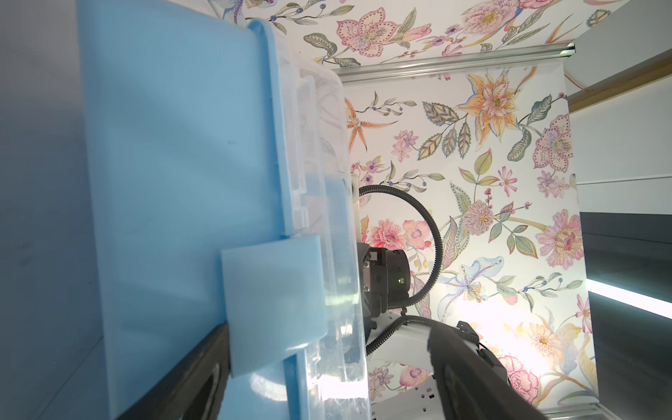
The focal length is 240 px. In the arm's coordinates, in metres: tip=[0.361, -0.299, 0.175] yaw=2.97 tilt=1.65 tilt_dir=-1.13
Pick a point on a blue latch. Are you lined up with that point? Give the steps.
Blue latch: at (272, 298)
Where the gripper would land if it went straight down: (254, 352)
Offset right in the picture: about -0.017 m (as if seen from straight overhead; perspective puts the point's pixel right of the landing spot)
Offset up in the picture: about 0.006 m
Picture right, in the arm's axes = (cos(yaw), sin(yaw)) = (cos(2.97), sin(2.97)) = (-0.985, 0.171)
Picture up, in the arm's axes = (-sin(yaw), cos(yaw)) = (-0.171, -0.985)
Move = offset right * picture right + offset up * picture up = -0.017 * (-0.985, 0.171) + 0.006 * (-0.171, -0.985) = (0.016, -0.009) m
Goal = tip + move = (0.361, -0.299) + (0.016, -0.009) = (0.377, -0.308) m
Length of the move = sqrt(0.016^2 + (-0.009)^2) = 0.018 m
Lined up (within 0.02 m)? 0.018 < 0.02, so yes
